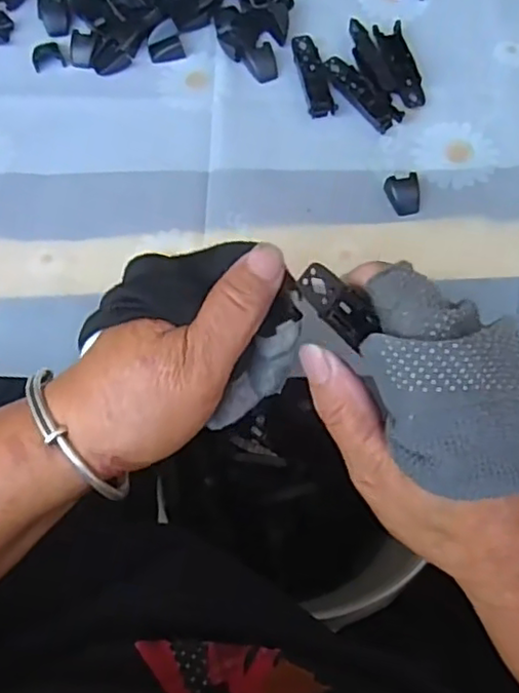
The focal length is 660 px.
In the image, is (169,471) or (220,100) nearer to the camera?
(220,100)

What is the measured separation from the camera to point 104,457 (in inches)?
9.80

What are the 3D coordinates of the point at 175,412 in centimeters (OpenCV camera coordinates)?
(-3.0, 2.4, 24.5)

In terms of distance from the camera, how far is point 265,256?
257mm

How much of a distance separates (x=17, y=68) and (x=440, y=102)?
272mm

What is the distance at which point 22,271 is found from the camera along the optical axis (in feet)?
1.242

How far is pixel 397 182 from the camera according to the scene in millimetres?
380

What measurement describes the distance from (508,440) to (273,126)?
0.259m

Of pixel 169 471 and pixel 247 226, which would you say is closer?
pixel 247 226

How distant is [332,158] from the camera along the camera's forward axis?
1.307 ft

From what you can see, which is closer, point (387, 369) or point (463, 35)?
point (387, 369)

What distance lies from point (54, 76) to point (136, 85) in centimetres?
5.5

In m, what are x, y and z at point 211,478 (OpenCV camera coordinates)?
(-0.049, 0.136, 0.692)

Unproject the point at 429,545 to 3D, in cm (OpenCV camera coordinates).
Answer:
(6.2, 7.3, 24.4)

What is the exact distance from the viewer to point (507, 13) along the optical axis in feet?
1.403

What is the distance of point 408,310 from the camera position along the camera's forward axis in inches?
9.06

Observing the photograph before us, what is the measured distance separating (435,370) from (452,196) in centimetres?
20.0

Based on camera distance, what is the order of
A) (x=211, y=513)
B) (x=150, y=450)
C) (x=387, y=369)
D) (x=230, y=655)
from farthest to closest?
(x=211, y=513) → (x=230, y=655) → (x=150, y=450) → (x=387, y=369)

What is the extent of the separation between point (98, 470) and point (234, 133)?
0.783 ft

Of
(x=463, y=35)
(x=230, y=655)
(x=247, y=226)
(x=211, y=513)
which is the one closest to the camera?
(x=230, y=655)

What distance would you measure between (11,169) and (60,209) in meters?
0.042

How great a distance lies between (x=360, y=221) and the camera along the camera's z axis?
1.249 ft

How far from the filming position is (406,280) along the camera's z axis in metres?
0.236
